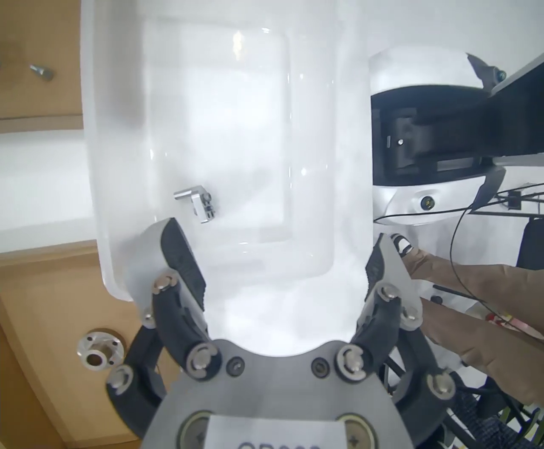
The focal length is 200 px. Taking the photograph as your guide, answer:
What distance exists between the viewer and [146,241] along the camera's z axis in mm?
97

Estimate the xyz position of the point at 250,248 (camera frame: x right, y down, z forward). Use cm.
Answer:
(-2.9, 3.1, 27.8)

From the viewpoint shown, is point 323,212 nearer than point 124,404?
No

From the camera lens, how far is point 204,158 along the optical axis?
248 mm

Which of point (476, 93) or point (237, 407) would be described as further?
point (476, 93)

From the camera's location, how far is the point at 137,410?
0.060 metres

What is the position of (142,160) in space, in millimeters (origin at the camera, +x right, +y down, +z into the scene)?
(-146, -74, 224)

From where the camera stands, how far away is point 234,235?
0.892 feet

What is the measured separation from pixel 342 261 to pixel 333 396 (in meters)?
0.295

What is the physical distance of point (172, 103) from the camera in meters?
0.230

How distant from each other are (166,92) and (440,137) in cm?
80.4

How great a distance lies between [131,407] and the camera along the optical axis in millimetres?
61

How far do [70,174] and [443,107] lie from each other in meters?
0.916

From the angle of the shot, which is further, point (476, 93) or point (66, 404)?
point (476, 93)

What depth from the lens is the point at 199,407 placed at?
0.172 feet

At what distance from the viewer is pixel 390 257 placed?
0.329 ft

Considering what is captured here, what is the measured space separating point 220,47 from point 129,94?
12.0 centimetres
